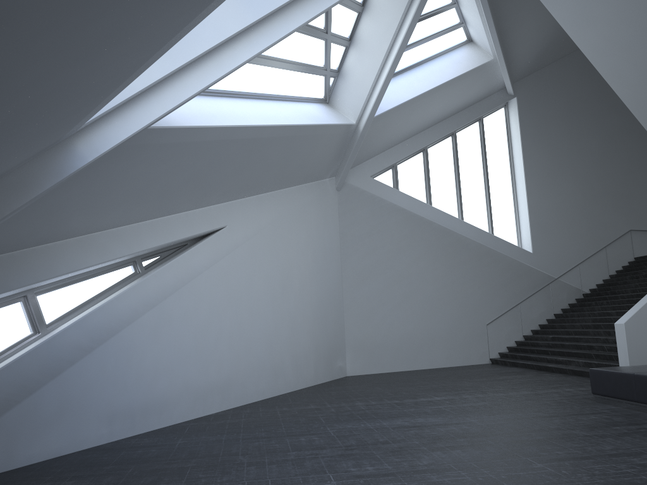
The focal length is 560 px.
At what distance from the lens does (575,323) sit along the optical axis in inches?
705

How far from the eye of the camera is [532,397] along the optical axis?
1048 centimetres

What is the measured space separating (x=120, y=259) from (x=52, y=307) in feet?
4.49

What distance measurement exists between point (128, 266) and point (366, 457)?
5580 millimetres

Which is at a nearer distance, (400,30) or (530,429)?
(530,429)

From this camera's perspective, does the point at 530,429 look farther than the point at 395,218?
No

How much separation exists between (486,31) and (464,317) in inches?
350

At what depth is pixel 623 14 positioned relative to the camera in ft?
36.5

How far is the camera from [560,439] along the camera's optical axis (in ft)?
22.6

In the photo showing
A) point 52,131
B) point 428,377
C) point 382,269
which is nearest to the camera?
point 52,131

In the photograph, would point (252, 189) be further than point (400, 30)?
No

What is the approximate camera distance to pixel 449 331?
1809 cm

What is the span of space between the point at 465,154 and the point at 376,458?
15.6m

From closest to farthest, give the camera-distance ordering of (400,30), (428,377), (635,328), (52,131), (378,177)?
1. (52,131)
2. (635,328)
3. (400,30)
4. (428,377)
5. (378,177)

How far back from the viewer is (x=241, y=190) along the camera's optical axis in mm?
12155

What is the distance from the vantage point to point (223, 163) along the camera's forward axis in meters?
10.7

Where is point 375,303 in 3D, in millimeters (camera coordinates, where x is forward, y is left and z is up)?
(17169, -1597, -1868)

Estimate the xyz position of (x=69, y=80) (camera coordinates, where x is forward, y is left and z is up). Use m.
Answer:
(3.27, 1.49, 0.95)

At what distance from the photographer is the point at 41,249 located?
7.80 metres

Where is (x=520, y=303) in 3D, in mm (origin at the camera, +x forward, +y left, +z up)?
(19431, -6825, -2114)

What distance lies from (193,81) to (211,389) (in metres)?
5.63

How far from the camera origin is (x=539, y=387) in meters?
11.9

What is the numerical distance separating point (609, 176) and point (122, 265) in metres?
19.6
